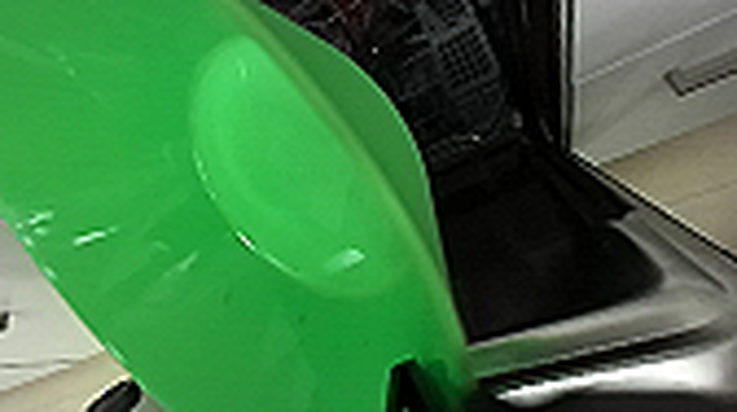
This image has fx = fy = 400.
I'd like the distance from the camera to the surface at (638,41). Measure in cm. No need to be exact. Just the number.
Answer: 43
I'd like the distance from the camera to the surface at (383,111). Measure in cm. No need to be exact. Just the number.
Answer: 12
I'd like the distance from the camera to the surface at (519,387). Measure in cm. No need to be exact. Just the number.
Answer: 19
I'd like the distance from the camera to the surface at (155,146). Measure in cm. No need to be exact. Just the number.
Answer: 18
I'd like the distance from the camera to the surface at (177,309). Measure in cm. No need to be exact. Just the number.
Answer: 18
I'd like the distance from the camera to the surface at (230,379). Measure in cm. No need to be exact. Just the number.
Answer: 17
